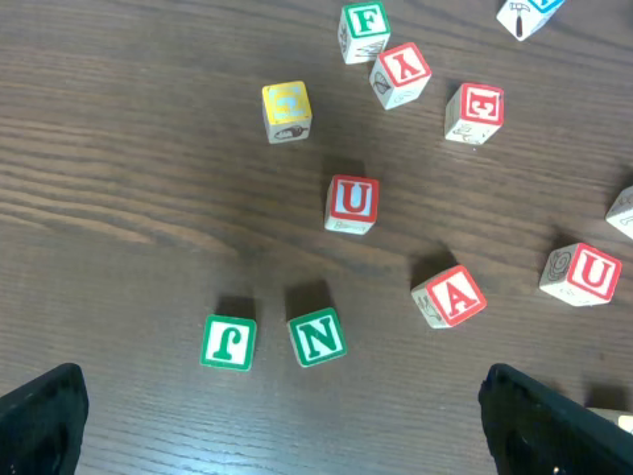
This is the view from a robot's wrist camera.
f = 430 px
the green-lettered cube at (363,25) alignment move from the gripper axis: 61 mm to the right, then 74 mm up
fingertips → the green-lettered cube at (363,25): 294 mm
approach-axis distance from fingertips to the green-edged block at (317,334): 135 mm
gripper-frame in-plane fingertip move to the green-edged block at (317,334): 23 mm to the right, then 93 mm down
